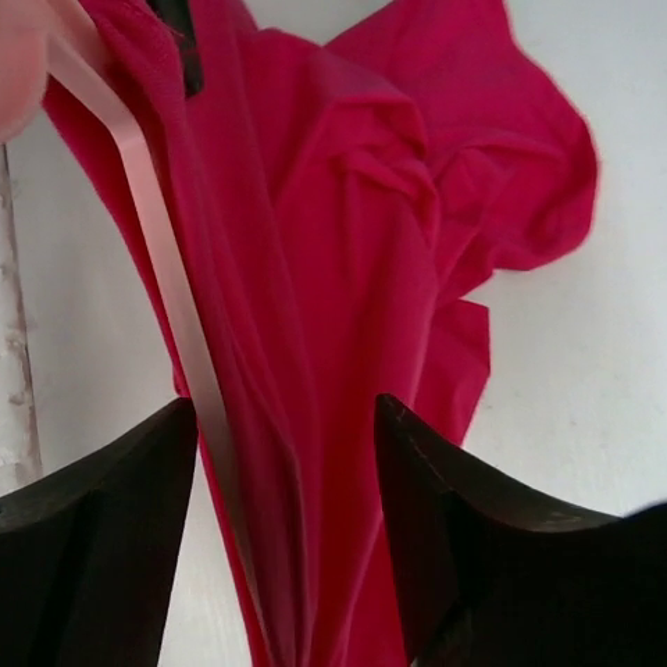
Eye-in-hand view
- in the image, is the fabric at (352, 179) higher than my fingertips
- Yes.
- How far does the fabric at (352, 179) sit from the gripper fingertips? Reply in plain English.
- 17.5 cm from the fingertips.
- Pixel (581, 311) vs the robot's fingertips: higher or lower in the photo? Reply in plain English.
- In the photo, pixel (581, 311) appears higher than the robot's fingertips.
